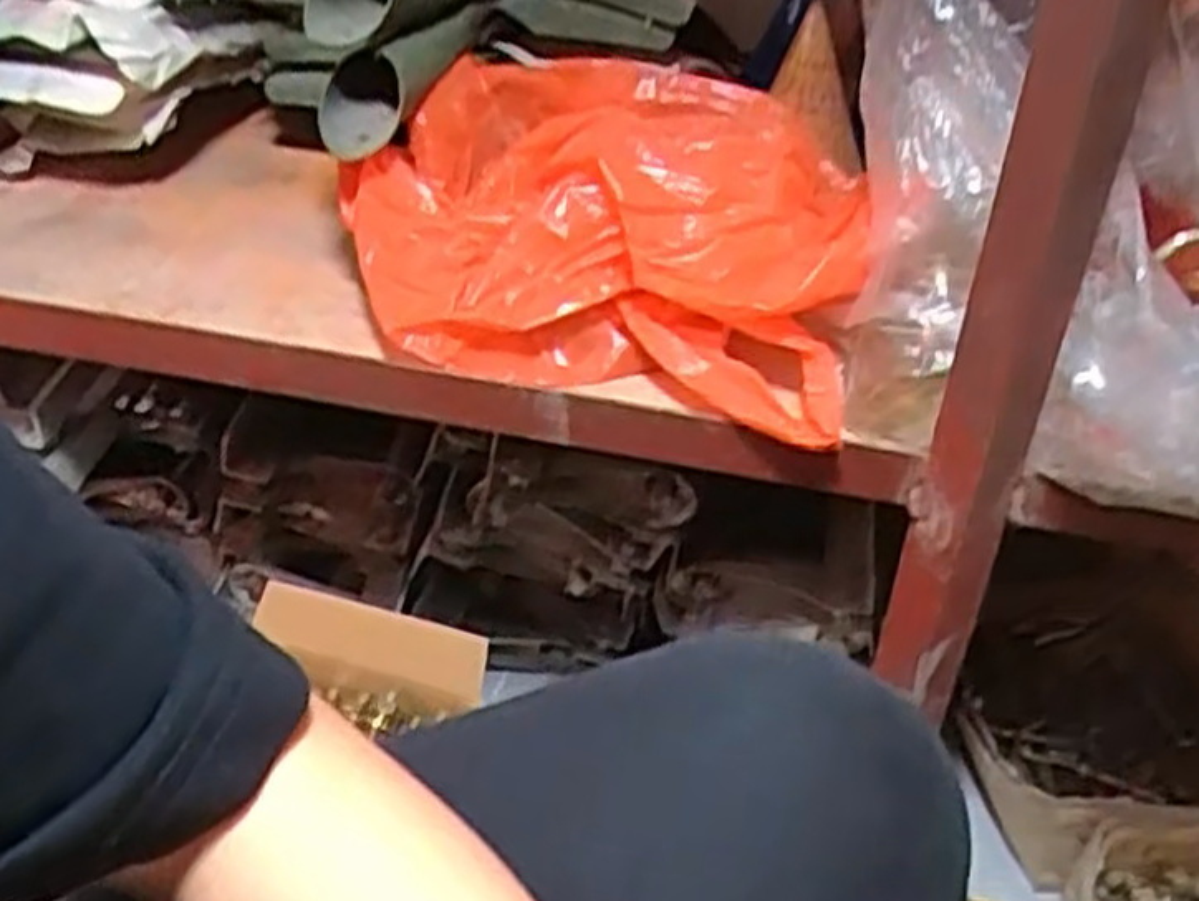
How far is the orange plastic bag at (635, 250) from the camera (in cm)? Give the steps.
Endpoints: (338, 174), (862, 284)
True span ≈ 25.0 cm
Span in the image = sqrt((862 - 338)^2 + (284 - 174)^2) = 535 px
Focal length ≈ 1280 px
Depth = focal length * true span / span in the image = 1280 * 25.0 / 535 = 59.8 cm
